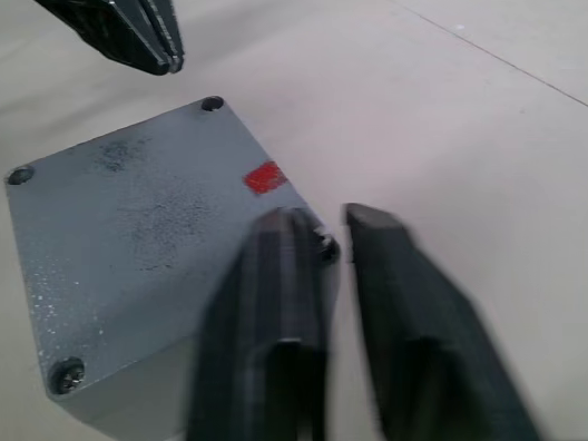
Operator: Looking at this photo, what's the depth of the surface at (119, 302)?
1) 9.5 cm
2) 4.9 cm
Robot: 1
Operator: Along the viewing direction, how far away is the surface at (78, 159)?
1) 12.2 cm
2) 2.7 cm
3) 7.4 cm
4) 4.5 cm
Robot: 1
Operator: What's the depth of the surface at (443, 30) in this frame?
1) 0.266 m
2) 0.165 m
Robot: 1
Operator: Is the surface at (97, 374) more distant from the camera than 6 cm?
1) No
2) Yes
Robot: 2
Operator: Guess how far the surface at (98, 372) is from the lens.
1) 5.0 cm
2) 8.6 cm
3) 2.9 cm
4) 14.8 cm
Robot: 2
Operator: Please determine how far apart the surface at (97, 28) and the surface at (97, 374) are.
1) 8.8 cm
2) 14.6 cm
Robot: 1
